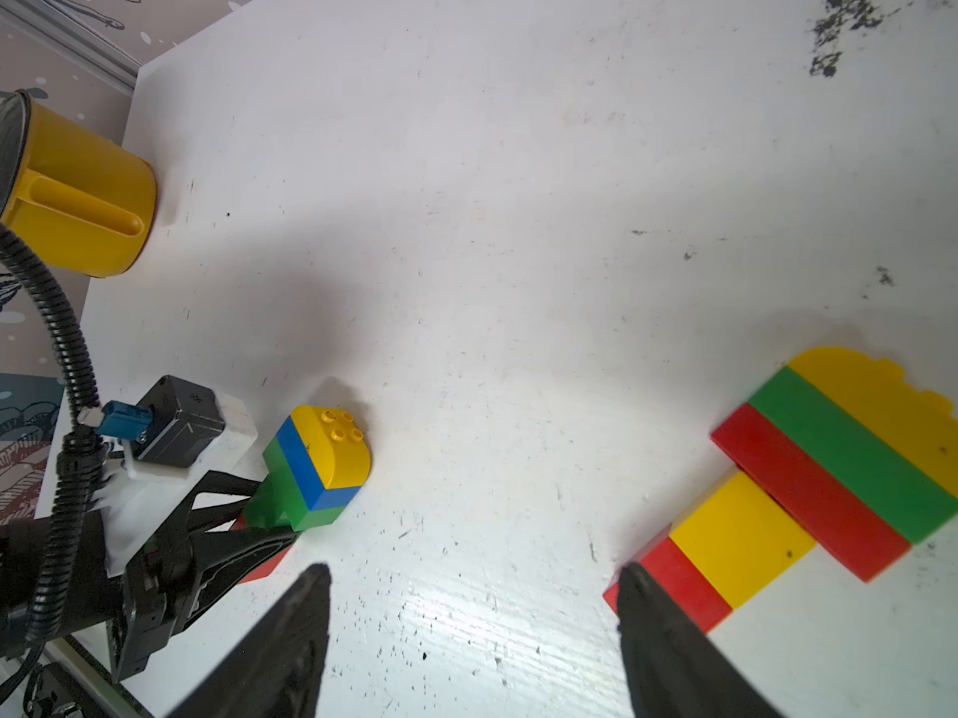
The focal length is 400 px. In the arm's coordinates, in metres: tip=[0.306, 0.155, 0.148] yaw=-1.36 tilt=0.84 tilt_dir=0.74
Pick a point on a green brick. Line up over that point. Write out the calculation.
Green brick: pixel (874, 472)
Where the gripper would land: (604, 516)
Gap right in the image ≈ 0.101 m
Gap up in the image ≈ 0.023 m
Image right, in the arm's axes = (cos(yaw), sin(yaw)) = (cos(-1.36), sin(-1.36)) = (0.209, -0.978)
Image up, in the arm's axes = (-sin(yaw), cos(yaw)) = (0.978, 0.209)
Move = gap right × image right + gap up × image up = 0.101 × (0.209, -0.978) + 0.023 × (0.978, 0.209) = (0.044, -0.094) m
Goal = tip + move = (0.306, 0.155) + (0.044, -0.094) = (0.350, 0.061) m
Length of the move = √(0.044² + (-0.094)²) = 0.104 m
Lined up to begin with (within 0.02 m)? 0.104 ≥ 0.02, so no
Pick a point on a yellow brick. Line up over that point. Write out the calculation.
Yellow brick: pixel (738, 537)
Where the gripper would land: (604, 516)
Gap right in the image ≈ 0.057 m
Gap up in the image ≈ 0.000 m
Image right, in the arm's axes = (cos(yaw), sin(yaw)) = (cos(-1.36), sin(-1.36)) = (0.209, -0.978)
Image up, in the arm's axes = (-sin(yaw), cos(yaw)) = (0.978, 0.209)
Move = gap right × image right + gap up × image up = 0.057 × (0.209, -0.978) + 0.000 × (0.978, 0.209) = (0.012, -0.056) m
Goal = tip + move = (0.306, 0.155) + (0.012, -0.056) = (0.318, 0.099) m
Length of the move = √(0.012² + (-0.056)²) = 0.057 m
Lined up to begin with (within 0.02 m)? 0.057 ≥ 0.02, so no
